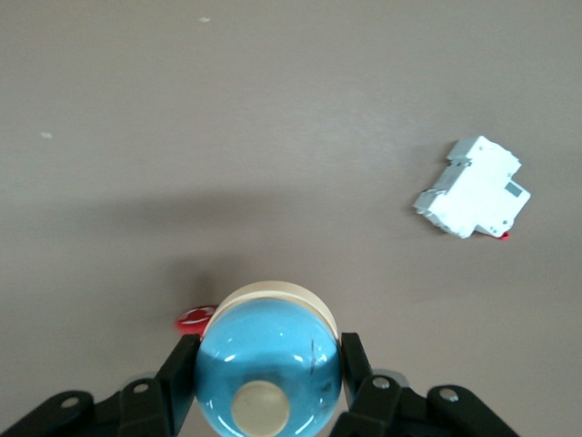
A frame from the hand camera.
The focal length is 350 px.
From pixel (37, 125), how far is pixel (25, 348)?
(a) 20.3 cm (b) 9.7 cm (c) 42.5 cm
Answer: a
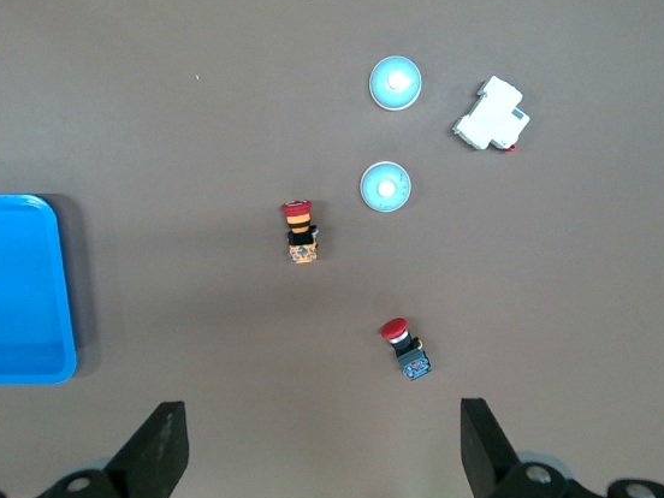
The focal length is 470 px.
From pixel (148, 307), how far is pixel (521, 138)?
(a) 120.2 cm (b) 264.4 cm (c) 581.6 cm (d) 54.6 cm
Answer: d
